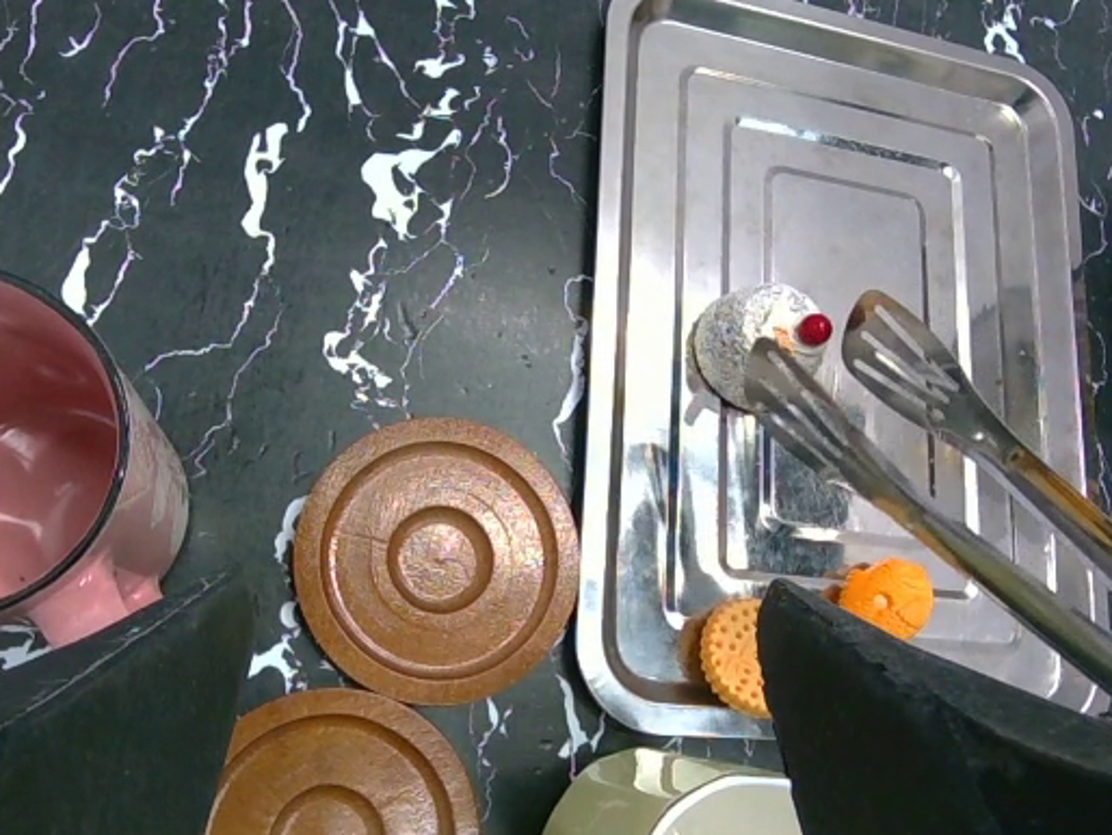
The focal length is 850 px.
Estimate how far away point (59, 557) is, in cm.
29.6
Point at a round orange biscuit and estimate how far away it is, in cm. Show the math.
Pixel: (732, 671)
Edge pixels: (727, 603), (737, 708)
Apparent size = √((737 - 727)² + (708 - 603)²) = 105 px
Physical size ≈ 4.1 cm
Distance from the camera = focal length × physical size / apparent size = 850 × 4.1 / 105 = 33.2 cm
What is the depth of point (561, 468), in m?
0.351
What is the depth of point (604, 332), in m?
0.359
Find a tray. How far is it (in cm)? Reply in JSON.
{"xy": [818, 152], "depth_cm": 41.0}
